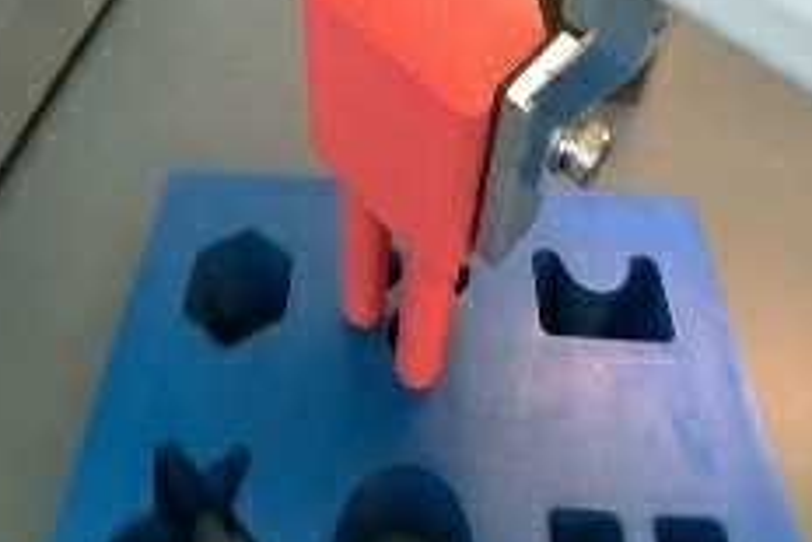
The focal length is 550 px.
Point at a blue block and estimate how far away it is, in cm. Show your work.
Position in the image: (600, 487)
Opposite edges: (89, 437), (764, 437)
Span in pixels = 764 − 89 = 675 px
Physical span ≈ 22.7 cm
Distance from the camera = focal length × physical span / span in pixels = 550 × 22.7 / 675 = 18.5 cm
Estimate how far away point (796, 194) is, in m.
0.310
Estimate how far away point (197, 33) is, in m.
0.379
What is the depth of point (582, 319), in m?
0.224
